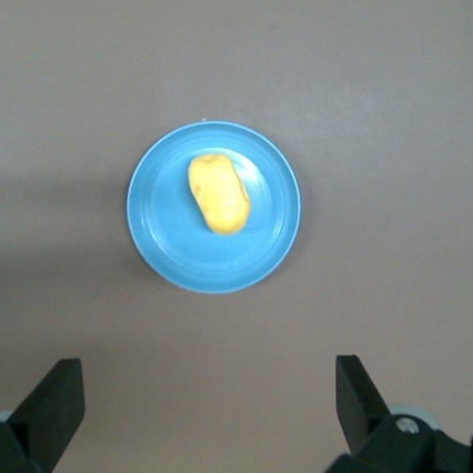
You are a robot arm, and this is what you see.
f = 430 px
- How much up or down, in tool terms, separates the jaws' aim from the yellow potato in cm? Roughly is fine.
- 4 centimeters up.
- How far is it, along the gripper's heading, from the fingertips to the blue plate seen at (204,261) in cm? Roughly is fine.
- Around 35 centimeters.
- Would the gripper still be short of the yellow potato after advancing 20 centimeters in the direction it points? Yes or no?
- Yes.
- Is the robot's tool lined up with the blue plate, allowing 2 centimeters of error? Yes or no?
- No.
